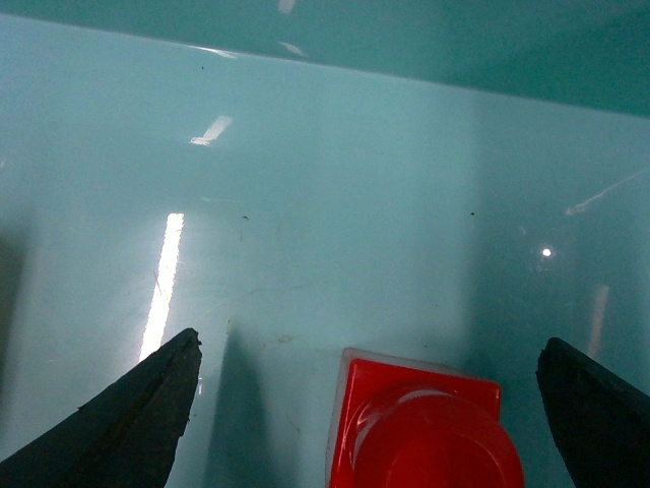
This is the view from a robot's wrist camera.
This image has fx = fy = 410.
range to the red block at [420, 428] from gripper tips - 0.033 metres
